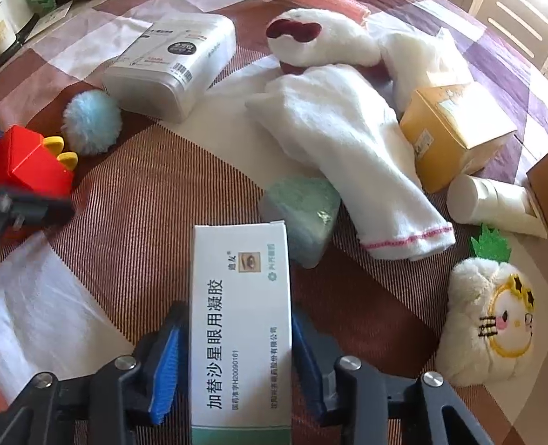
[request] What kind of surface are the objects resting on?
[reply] A brown and white patterned cloth
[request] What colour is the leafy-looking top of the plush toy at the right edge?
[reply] Green
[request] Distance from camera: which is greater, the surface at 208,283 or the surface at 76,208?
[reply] The surface at 76,208
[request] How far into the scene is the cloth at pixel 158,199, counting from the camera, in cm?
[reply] Roughly 15.0 centimetres
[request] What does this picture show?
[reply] A robot gripper's dark jaws are around an upright box with Chinese writing, with toys, a white sock-like item and other small objects scattered behind it.
